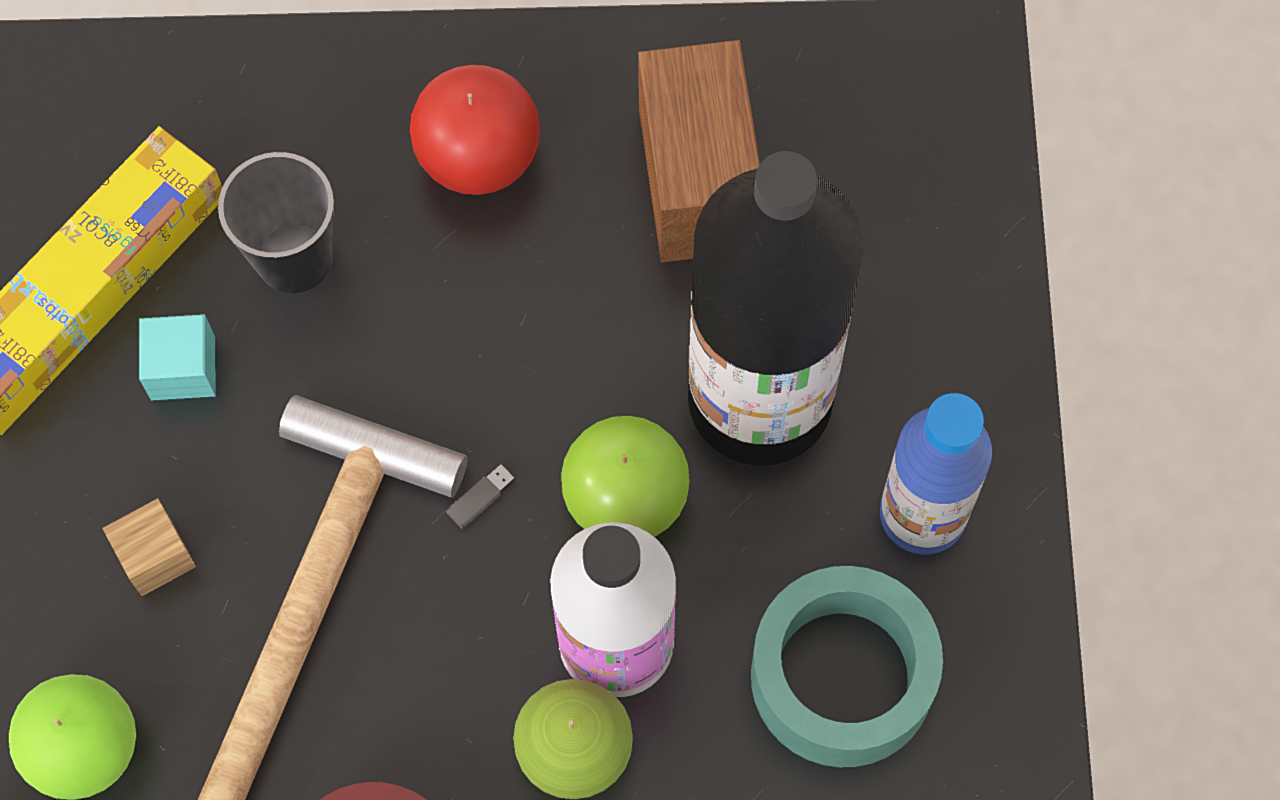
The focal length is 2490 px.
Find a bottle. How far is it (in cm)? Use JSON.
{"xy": [614, 607], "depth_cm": 130.4}
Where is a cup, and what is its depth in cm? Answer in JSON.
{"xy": [280, 219], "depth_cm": 153.1}
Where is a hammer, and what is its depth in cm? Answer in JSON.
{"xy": [320, 567], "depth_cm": 144.2}
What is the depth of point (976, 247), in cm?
153.6
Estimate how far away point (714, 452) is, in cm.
149.2
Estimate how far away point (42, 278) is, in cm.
148.7
